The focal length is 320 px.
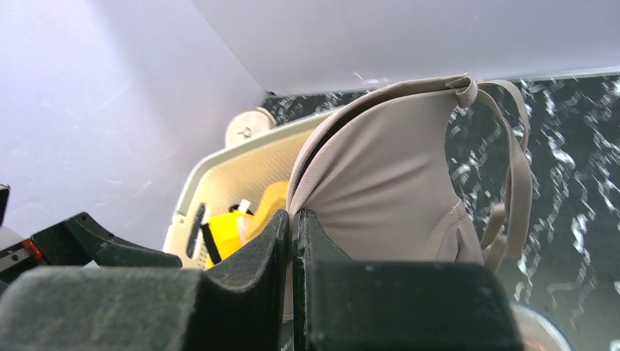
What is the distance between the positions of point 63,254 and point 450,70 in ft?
2.374

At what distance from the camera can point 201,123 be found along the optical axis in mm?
903

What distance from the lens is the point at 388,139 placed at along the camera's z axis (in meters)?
0.151

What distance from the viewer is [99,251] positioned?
317mm

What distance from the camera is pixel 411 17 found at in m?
0.619

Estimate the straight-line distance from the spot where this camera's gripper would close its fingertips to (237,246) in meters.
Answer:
0.475

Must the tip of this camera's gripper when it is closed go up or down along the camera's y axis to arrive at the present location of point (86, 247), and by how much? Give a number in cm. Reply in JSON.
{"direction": "down", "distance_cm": 5.2}

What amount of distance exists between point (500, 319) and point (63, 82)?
0.840 metres

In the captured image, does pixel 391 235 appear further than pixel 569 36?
No

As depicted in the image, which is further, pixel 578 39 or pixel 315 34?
pixel 315 34

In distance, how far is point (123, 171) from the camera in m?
0.762

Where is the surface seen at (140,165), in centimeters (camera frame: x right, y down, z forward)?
(-42.5, -3.3, 79.0)

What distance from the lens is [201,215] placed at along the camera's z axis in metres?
0.614

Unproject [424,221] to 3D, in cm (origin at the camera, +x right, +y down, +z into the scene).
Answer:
(6.1, 2.3, 16.8)

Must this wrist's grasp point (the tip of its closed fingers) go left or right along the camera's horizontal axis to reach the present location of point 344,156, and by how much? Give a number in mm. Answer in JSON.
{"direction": "right", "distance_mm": 24}

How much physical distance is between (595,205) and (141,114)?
0.899 metres

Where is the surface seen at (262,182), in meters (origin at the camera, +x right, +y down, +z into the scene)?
(-0.102, 0.008, 0.669)

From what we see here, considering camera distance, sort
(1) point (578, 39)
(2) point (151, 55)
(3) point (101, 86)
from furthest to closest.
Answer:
(2) point (151, 55) → (3) point (101, 86) → (1) point (578, 39)

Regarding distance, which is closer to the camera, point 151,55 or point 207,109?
point 151,55

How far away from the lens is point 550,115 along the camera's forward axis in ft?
1.749

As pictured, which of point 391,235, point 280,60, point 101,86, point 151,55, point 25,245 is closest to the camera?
point 391,235

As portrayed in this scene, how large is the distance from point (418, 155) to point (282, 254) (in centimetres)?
8.7

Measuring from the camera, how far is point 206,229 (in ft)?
2.002

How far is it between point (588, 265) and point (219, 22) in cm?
93.7

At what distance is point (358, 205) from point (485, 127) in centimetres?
53.5

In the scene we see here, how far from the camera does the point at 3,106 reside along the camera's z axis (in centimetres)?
58.5

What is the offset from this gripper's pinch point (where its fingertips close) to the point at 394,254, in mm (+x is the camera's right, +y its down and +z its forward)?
(53, 23, 21)
